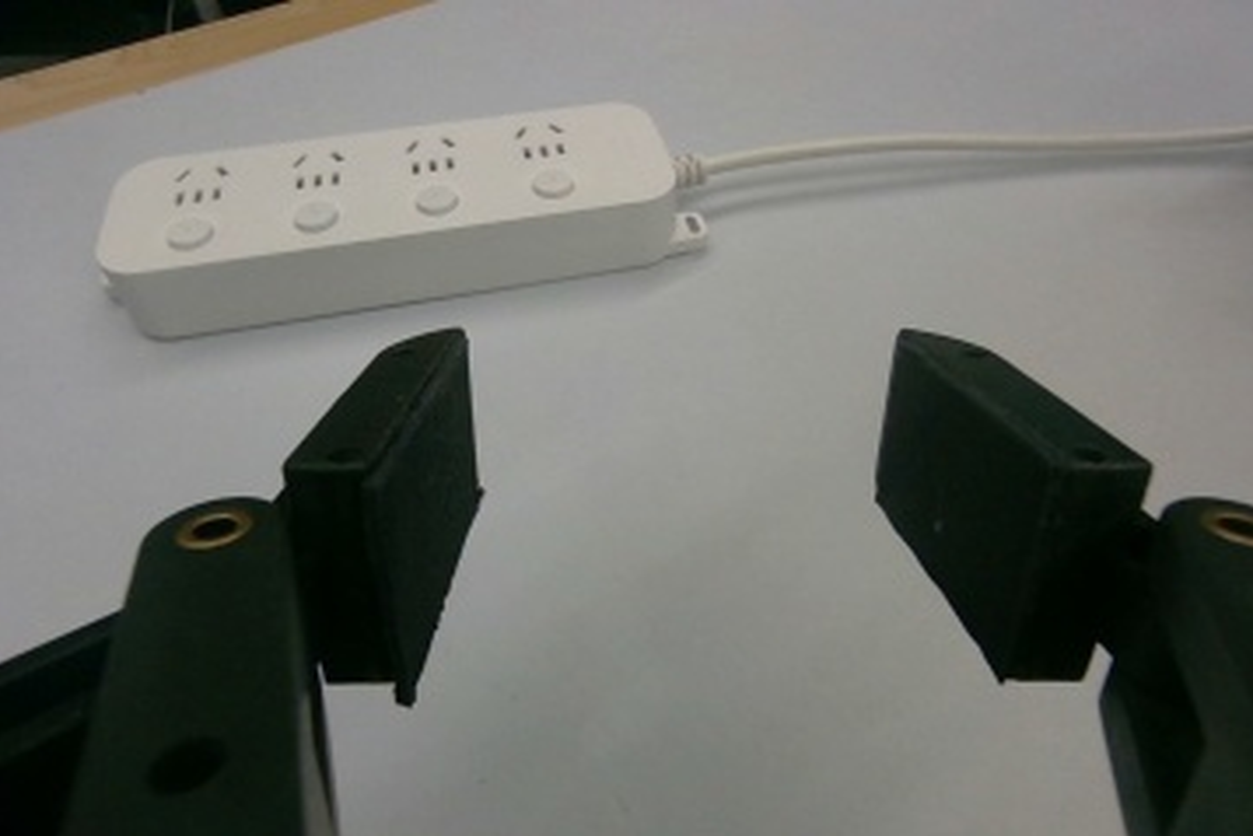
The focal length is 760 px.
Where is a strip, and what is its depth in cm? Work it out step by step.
Location: (393, 211)
Edges: (96, 259), (673, 170)
Size in the image = √((673 - 96)² + (259 - 170)²) = 584 px
Physical size ≈ 20.1 cm
Depth = focal length · physical size / size in the image = 760 · 20.1 / 584 = 26.2 cm
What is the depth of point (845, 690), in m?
0.20
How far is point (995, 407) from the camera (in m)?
0.09
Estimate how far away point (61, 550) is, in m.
0.22
